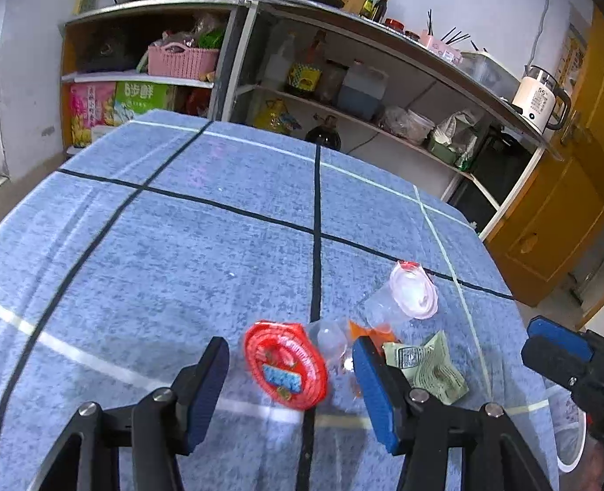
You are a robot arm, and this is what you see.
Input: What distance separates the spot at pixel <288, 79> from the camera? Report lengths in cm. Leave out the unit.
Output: 88.0
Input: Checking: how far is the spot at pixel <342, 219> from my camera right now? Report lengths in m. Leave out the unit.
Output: 0.268
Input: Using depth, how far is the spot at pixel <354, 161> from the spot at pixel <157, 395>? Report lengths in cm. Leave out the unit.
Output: 38.9
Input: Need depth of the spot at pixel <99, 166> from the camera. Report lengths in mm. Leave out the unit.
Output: 210
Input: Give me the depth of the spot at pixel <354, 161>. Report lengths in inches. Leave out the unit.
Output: 15.4
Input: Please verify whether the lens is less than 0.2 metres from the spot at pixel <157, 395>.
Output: yes
